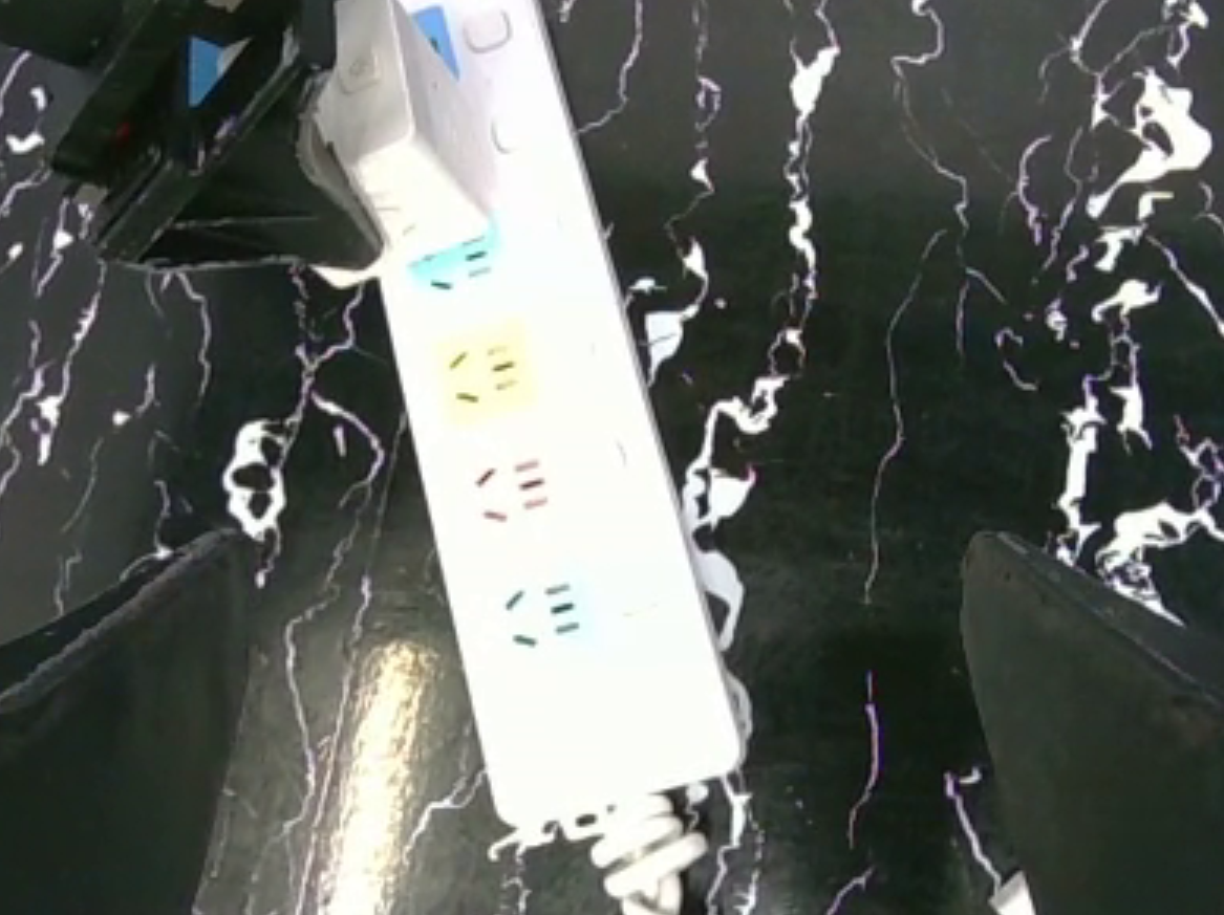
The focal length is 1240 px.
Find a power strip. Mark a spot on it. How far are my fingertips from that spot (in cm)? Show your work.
Where the fingertips would meet: pixel (605, 567), depth ≈ 14.9 cm
Power strip: pixel (589, 658), depth ≈ 38.5 cm
Ahead = object depth - fingertip depth = 38.5 - 14.9 = 23.6 cm
Right of the fingertips ≈ -0.8 cm
Down from the fingertips ≈ 5.9 cm
Total distance = √(ahead² + right² + down²) = √(23.6² + (-0.8)² + 5.9²) = 24.3 cm
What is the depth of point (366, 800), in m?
0.42
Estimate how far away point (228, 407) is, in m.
0.46
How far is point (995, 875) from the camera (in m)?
0.38
